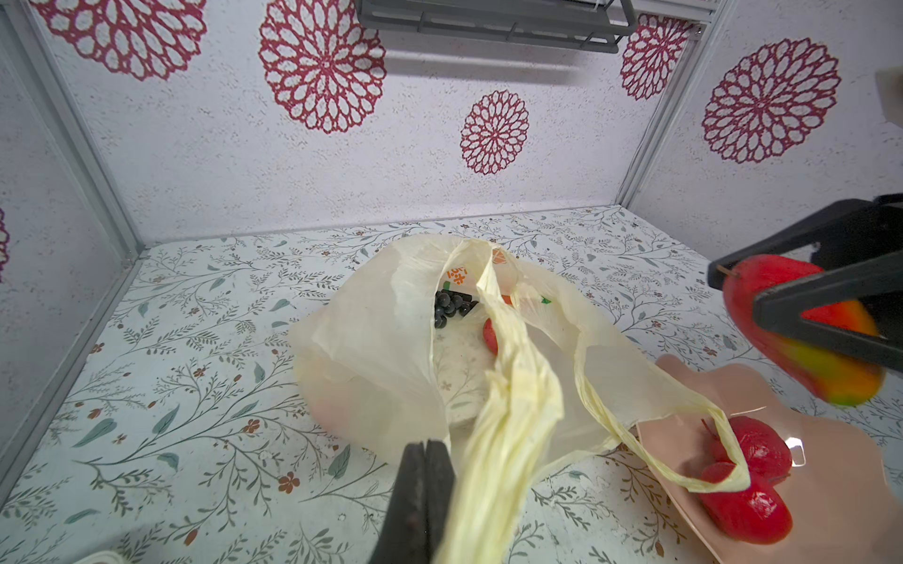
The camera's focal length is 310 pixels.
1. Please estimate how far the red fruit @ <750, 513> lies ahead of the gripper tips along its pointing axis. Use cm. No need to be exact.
9
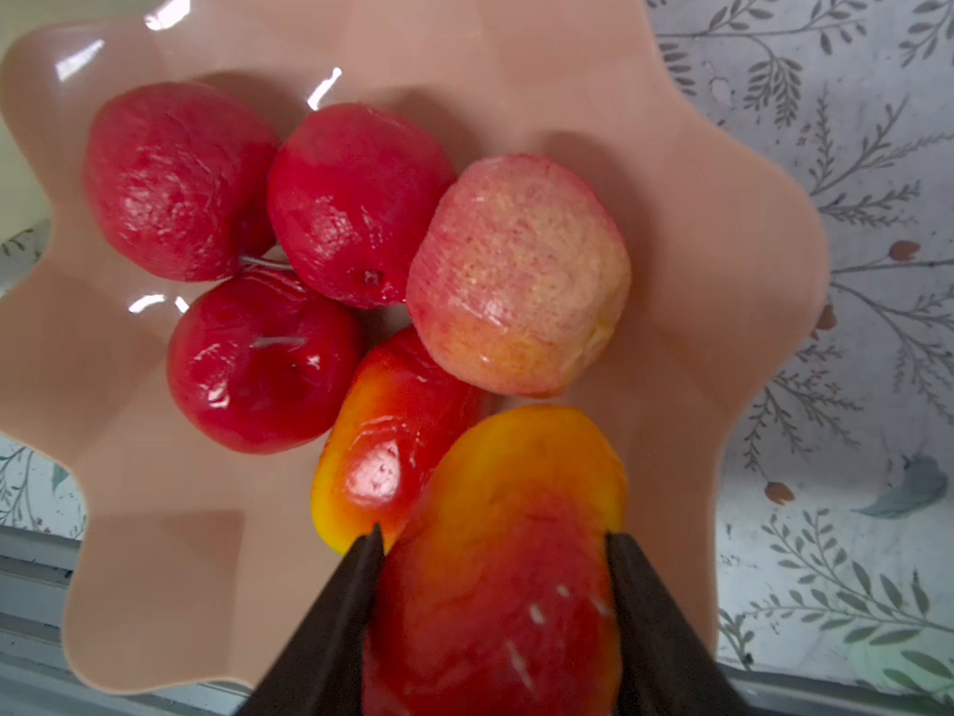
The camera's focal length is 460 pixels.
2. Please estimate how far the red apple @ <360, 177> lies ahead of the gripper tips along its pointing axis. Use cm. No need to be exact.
7
